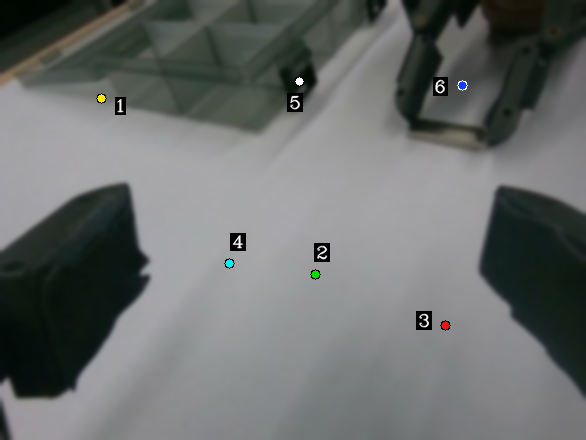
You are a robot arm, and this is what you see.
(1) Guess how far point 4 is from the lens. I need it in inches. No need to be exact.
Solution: Roughly 7 in.
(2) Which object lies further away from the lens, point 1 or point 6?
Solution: I think point 1.
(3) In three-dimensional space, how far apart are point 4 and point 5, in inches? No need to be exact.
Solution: Estimated: 5 in.
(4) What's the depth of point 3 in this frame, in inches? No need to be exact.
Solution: Roughly 5 in from the viewpoint.
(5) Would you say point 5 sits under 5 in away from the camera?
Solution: no
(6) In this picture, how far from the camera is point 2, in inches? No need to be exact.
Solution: Approximately 6 in.
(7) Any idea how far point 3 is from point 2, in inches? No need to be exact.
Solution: Around 2 in, point to point.
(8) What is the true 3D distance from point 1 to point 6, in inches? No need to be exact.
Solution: It comes to 10 in.
